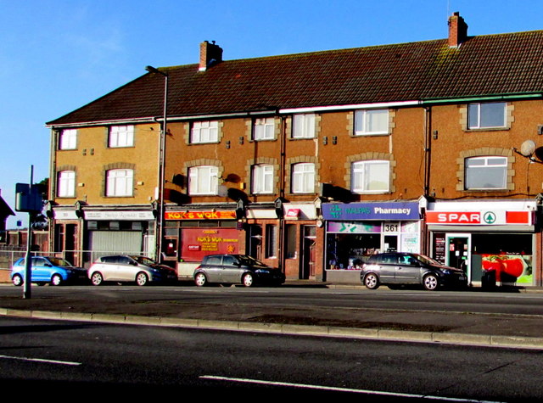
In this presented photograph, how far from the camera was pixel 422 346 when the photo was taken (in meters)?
11.8

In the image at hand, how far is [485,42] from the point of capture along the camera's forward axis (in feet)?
118

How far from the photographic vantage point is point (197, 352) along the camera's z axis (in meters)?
11.4

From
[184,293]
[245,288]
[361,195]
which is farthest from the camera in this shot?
[361,195]

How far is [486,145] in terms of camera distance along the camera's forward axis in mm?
32625

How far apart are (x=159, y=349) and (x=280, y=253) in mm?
25451

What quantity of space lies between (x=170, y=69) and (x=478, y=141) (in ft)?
67.1

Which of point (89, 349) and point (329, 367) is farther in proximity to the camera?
point (89, 349)

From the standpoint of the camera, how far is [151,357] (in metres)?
11.0

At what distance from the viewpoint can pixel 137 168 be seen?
41.3 m

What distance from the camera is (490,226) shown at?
32062 millimetres

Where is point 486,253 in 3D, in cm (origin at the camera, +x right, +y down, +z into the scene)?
(960, 231, 3272)

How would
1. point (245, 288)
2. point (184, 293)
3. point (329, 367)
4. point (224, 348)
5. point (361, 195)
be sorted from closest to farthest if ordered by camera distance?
point (329, 367) → point (224, 348) → point (184, 293) → point (245, 288) → point (361, 195)

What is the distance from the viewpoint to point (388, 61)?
123 ft

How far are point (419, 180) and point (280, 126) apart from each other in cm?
778

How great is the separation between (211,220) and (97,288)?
941cm

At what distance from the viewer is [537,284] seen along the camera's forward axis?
103 ft

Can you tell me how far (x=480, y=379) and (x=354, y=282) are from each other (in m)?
25.8

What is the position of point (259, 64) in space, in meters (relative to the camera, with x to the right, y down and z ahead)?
(-0.70, -7.84, 41.81)

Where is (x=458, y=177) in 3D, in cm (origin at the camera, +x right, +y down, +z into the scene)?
(843, -107, 3303)

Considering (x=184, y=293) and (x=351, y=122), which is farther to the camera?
(x=351, y=122)

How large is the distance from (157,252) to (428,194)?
1501 cm

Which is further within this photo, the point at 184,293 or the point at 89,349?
the point at 184,293
